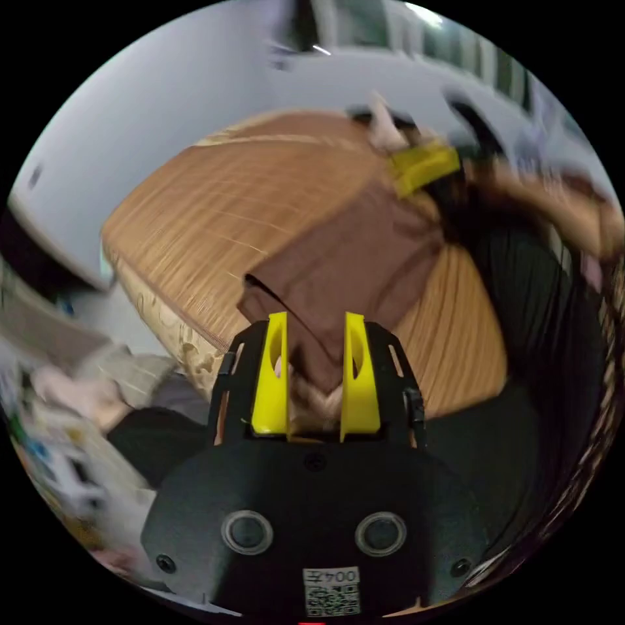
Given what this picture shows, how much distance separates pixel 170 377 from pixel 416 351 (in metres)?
0.600

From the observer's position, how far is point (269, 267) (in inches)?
12.65

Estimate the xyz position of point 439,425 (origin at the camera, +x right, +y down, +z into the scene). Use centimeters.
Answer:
(20.9, 18.6, 22.6)

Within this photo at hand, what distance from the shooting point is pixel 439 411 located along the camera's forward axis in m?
0.237

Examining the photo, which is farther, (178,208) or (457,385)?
(178,208)

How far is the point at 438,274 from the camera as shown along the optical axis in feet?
1.101

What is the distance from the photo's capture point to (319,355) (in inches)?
10.76

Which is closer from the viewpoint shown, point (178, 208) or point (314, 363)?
point (314, 363)

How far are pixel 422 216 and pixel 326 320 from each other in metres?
0.403

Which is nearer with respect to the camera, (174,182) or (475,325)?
(475,325)

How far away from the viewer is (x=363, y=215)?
0.375 metres

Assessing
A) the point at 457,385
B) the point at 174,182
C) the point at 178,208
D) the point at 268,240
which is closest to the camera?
the point at 457,385

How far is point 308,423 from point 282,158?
80.9 centimetres

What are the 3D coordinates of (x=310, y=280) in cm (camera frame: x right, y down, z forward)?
(-0.4, -5.5, 31.3)

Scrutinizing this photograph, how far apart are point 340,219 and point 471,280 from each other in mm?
335

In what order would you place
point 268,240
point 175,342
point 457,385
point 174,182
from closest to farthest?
point 457,385 → point 175,342 → point 268,240 → point 174,182

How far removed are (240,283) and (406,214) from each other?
43.2 cm

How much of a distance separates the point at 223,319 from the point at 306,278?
163 millimetres

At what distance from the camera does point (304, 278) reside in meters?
0.314

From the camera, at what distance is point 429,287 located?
323 mm

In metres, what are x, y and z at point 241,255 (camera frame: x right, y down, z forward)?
(-0.149, -0.120, 0.364)

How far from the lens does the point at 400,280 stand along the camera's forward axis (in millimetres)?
316

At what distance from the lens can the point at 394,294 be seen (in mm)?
306
